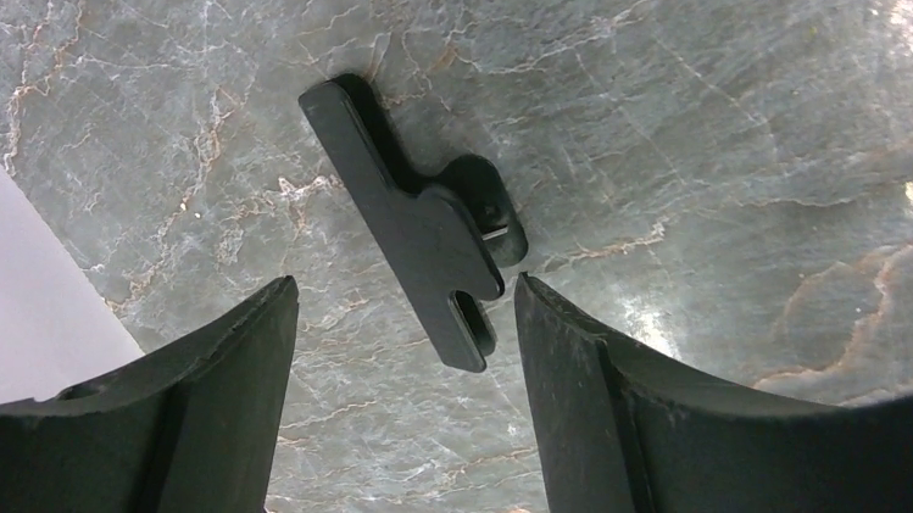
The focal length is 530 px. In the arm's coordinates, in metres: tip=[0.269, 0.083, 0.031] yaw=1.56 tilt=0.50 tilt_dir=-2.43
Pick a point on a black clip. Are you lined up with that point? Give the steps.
Black clip: pixel (441, 221)
Where the gripper would land: (419, 267)
Gap right in the image ≈ 0.008 m
Gap up in the image ≈ 0.019 m
Image right, in the arm's axes = (cos(yaw), sin(yaw)) = (cos(1.56), sin(1.56)) = (0.011, 1.000)
Image up, in the arm's axes = (-sin(yaw), cos(yaw)) = (-1.000, 0.011)
Move = gap right · image right + gap up · image up = 0.008 · (0.011, 1.000) + 0.019 · (-1.000, 0.011) = (-0.019, 0.008) m
Goal = tip + move = (0.269, 0.083) + (-0.019, 0.008) = (0.250, 0.091) m
Length of the move = √((-0.019)² + 0.008²) = 0.021 m
Lined up (within 0.02 m)? 0.021 ≥ 0.02, so no
